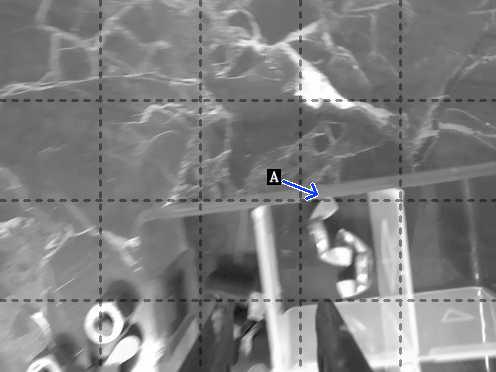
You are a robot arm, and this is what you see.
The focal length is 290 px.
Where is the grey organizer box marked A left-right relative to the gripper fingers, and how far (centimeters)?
2.4 centimeters to the right to line up with the grey organizer box marked A.
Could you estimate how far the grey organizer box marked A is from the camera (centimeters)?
Depth: 14.8 centimeters.
